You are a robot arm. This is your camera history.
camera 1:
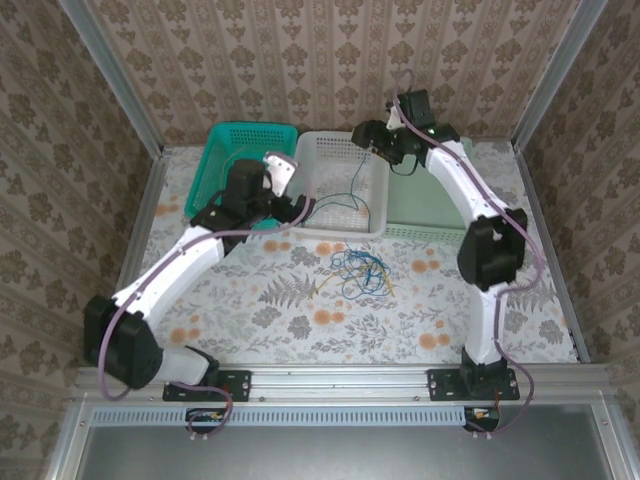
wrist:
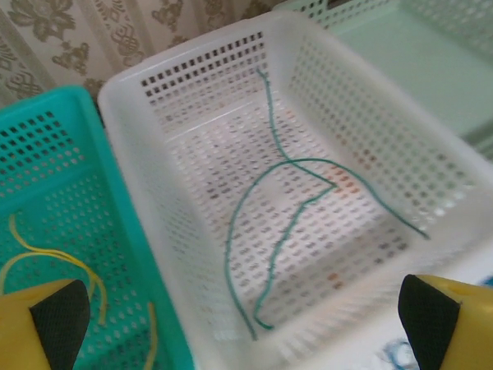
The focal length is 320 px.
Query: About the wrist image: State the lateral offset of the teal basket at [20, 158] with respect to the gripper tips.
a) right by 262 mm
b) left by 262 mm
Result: b) left by 262 mm
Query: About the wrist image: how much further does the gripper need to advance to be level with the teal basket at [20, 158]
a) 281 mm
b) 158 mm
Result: a) 281 mm
